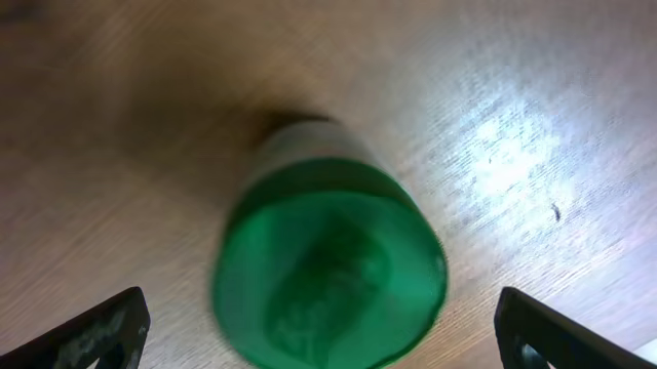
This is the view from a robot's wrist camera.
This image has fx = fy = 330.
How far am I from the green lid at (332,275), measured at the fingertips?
Roughly 1.3 centimetres.
